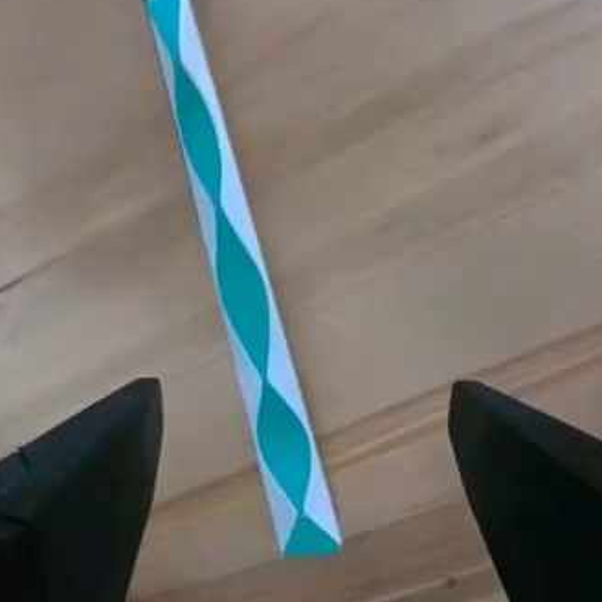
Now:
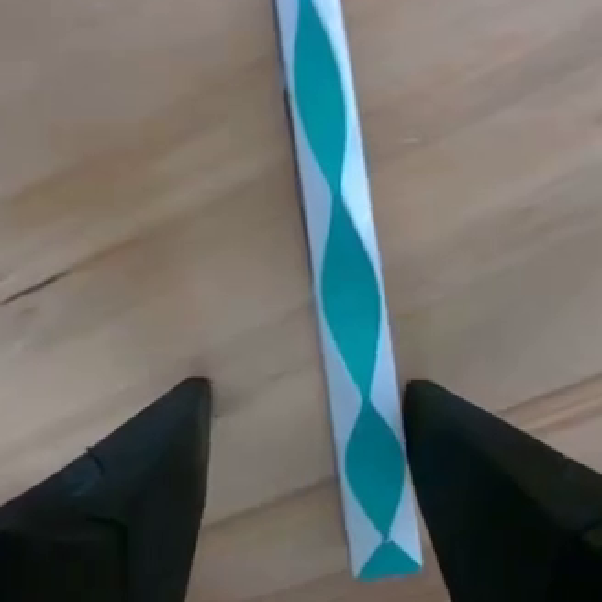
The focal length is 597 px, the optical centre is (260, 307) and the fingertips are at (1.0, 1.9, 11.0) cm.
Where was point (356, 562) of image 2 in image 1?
[281, 537]
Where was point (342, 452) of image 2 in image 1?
[255, 432]
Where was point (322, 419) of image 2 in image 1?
[240, 404]
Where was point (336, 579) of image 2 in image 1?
[279, 562]
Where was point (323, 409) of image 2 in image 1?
[238, 395]
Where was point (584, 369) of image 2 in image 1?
[466, 366]
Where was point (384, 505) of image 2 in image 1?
[297, 481]
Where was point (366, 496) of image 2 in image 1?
[281, 474]
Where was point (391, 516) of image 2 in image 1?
[304, 491]
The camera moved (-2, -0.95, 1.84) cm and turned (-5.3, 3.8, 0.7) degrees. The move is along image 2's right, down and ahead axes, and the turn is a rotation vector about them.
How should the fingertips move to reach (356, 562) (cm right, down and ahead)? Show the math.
Match in image 1: (281, 537)
Lens distortion: small
Without the rotation = (281, 537) rotated by (5.3, -3.8, -0.7) degrees = (244, 476)
Parallax in x = 244 − 356 = -112 px
Pixels from centre = 244 − 260 = -16 px
Depth = (focal length × move right − pixels from centre × move ahead) ÷ parallax = (597 × (-2) − (-16) × 1.84) ÷ (-112) = (-1194 − (-29.44)) ÷ (-112) = -1164.56 ÷ (-112) = 10.4 cm
Right of the camera = (x − centre x) × depth ÷ focal length = (356 − 260) × 10.4 ÷ 597 = 1.7 cm
Down from the camera = (y − centre y) × depth ÷ focal length = (562 − 307) × 10.4 ÷ 597 = 4.4 cm
Offset = (right, down, depth) − fingertips = (1.7, 4.4, 10.4) − (1.0, 1.9, 11.0) = (0.7, 2.5, -0.6) cm
Between the fingers? no
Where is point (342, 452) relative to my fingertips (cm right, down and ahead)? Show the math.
Match in image 1: (255, 432)
Lens distortion: small
Without the rotation = (255, 432) rotated by (5.3, -3.8, -0.7) degrees = (217, 376)
Parallax in x = 217 − 342 = -125 px
Pixels from centre = 217 − 260 = -43 px
Depth = (focal length × move right − pixels from centre × move ahead) ÷ parallax = (597 × (-2) − (-43) × 1.84) ÷ (-125) = (-1194 − (-79.12)) ÷ (-125) = -1114.88 ÷ (-125) = 8.9 cm
Right of the camera = (x − centre x) × depth ÷ focal length = (342 − 260) × 8.9 ÷ 597 = 1.2 cm
Down from the camera = (y − centre y) × depth ÷ focal length = (452 − 307) × 8.9 ÷ 597 = 2.2 cm
Offset = (right, down, depth) − fingertips = (1.2, 2.2, 8.9) − (1.0, 1.9, 11.0) = (0.2, 0.3, -2.1) cm
Between the fingers? yes
